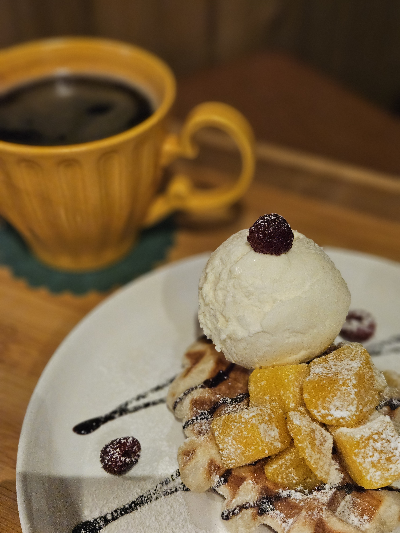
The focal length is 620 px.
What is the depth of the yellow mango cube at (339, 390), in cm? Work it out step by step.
Edges: (308, 409), (374, 365)
Actual size ≈ 2.8 cm
Size in pixels = √((374 - 308)² + (409 - 365)²) = 79 px
Distance = focal length · actual size / size in pixels = 620 · 2.8 / 79 = 22.0 cm
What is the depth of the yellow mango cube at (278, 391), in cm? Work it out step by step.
Edges: (249, 376), (308, 375)
Actual size ≈ 2.1 cm
Size in pixels = √((308 - 249)² + (376 - 375)²) = 59 px
Distance = focal length · actual size / size in pixels = 620 · 2.1 / 59 = 22.1 cm
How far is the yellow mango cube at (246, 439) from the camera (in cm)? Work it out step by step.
Edges: (217, 445), (286, 422)
Actual size ≈ 2.5 cm
Size in pixels = √((286 - 217)² + (445 - 422)²) = 73 px
Distance = focal length · actual size / size in pixels = 620 · 2.5 / 73 = 21.2 cm
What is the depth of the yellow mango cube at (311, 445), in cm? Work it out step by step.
Edges: (299, 408), (334, 484)
Actual size ≈ 2.9 cm
Size in pixels = √((334 - 299)² + (484 - 408)²) = 84 px
Distance = focal length · actual size / size in pixels = 620 · 2.9 / 84 = 21.4 cm
